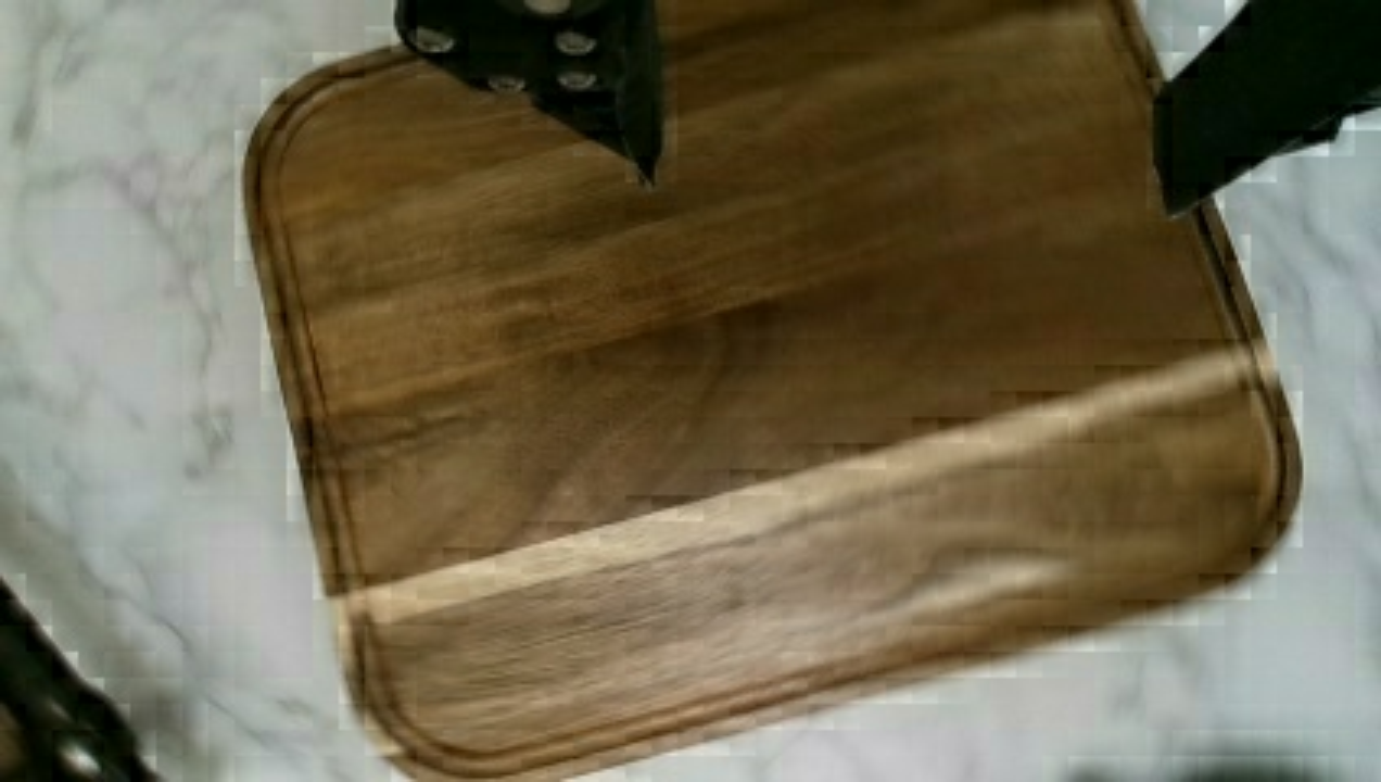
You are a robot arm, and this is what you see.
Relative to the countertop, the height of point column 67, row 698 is 3.2 inches.
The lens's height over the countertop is 16.6 inches.
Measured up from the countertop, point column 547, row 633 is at 0.6 inches.
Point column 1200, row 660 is 0.0 inches above the countertop.
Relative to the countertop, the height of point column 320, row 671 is 0.0 inches.
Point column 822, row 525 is 0.6 inches above the countertop.
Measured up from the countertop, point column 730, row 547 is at 0.6 inches.
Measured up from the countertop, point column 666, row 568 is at 0.6 inches.
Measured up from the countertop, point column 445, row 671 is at 0.6 inches.
